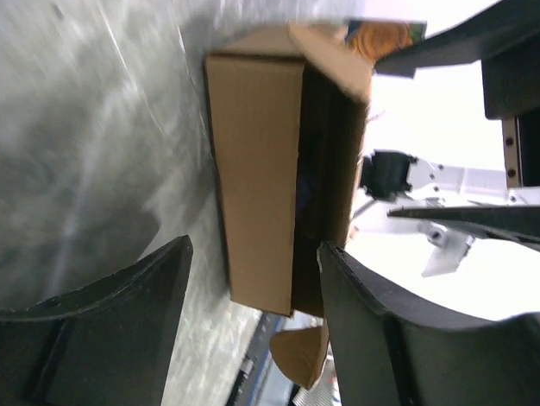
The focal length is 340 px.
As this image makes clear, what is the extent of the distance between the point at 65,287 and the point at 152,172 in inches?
2.17

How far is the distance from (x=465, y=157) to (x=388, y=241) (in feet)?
1.53

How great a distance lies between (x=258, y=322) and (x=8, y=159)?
1.109ft

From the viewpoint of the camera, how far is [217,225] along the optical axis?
218 mm

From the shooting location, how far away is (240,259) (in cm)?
22.6

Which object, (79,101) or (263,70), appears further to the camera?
(263,70)

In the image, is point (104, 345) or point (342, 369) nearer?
point (104, 345)

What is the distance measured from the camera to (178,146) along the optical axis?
0.515ft

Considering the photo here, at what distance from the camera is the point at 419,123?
84.6 cm

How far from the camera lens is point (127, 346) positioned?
0.08m

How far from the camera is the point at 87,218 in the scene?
11.5 cm

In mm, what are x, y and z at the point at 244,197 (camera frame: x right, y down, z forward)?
(-15, -3, 193)

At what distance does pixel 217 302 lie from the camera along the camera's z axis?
24.8 cm

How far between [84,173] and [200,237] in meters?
0.10

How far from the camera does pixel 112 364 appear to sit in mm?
76

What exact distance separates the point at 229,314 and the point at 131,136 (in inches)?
7.64

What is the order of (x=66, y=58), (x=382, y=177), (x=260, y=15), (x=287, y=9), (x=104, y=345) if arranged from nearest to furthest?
(x=104, y=345), (x=66, y=58), (x=260, y=15), (x=287, y=9), (x=382, y=177)

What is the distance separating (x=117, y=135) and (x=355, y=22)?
1.485 feet

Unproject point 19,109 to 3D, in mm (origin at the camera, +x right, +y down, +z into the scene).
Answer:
(-64, -24, 85)

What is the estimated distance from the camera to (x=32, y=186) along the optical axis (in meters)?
0.09

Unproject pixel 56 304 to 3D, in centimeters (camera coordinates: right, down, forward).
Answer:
(-4.8, 2.3, 7.5)

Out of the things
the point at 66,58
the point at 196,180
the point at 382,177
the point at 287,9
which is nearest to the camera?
the point at 66,58
